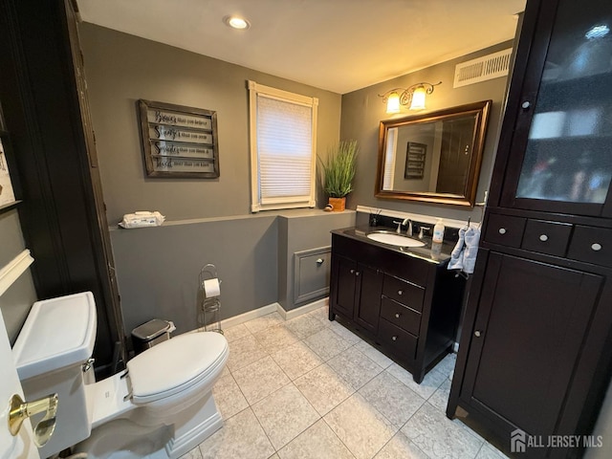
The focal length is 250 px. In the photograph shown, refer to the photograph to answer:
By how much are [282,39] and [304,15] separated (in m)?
0.29

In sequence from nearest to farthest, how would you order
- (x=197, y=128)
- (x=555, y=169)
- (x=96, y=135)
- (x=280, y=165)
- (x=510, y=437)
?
(x=555, y=169) → (x=510, y=437) → (x=96, y=135) → (x=197, y=128) → (x=280, y=165)

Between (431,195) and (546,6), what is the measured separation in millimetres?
1258

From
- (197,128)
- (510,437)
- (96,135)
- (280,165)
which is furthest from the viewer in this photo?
(280,165)

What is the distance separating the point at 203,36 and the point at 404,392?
2.75 meters

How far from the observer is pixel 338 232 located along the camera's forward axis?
7.25 ft

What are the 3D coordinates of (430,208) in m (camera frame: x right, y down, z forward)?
(1.07, -0.18, 2.13)

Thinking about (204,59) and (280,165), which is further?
(280,165)

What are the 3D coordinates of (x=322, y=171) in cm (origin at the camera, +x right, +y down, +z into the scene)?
(19, -64, 276)

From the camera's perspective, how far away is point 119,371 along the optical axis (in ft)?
4.78

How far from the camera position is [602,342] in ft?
3.14

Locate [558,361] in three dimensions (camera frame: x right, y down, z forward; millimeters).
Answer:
(1079, 565, 1060)

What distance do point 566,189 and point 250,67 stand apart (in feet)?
7.39

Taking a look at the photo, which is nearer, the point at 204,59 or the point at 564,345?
the point at 564,345

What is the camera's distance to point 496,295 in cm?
122

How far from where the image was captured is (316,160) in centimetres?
269

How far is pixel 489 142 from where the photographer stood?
1759 millimetres

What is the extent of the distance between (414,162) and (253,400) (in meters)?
2.22

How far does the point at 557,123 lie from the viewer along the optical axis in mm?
1021

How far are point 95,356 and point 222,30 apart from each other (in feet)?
6.87

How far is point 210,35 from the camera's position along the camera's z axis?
166 centimetres

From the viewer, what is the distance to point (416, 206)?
2225mm

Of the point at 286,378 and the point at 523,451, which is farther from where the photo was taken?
the point at 286,378
